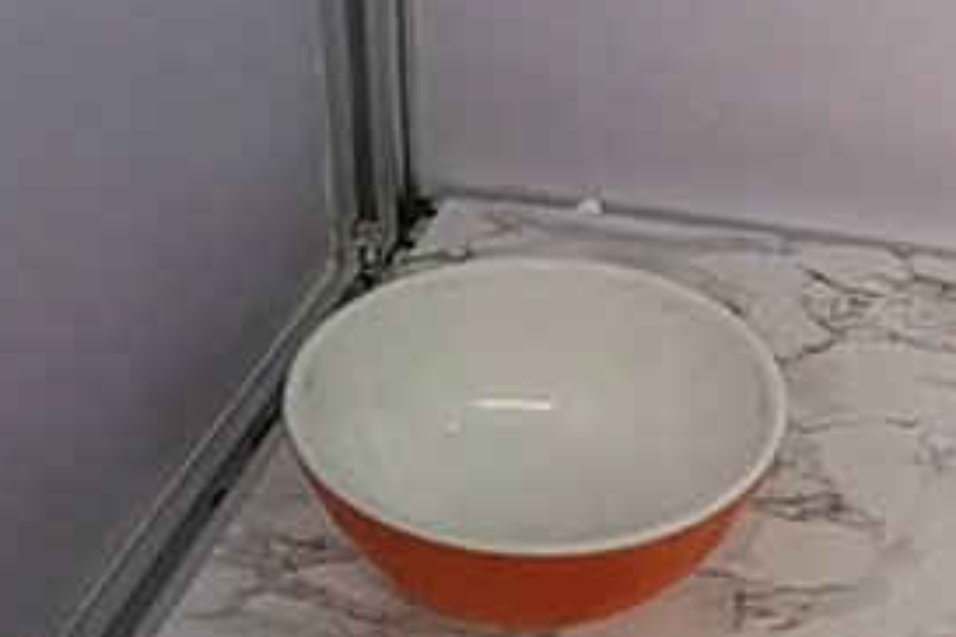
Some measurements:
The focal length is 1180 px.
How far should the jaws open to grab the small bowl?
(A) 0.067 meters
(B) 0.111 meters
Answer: (B) 0.111 meters
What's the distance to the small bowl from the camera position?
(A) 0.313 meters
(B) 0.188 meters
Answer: (A) 0.313 meters
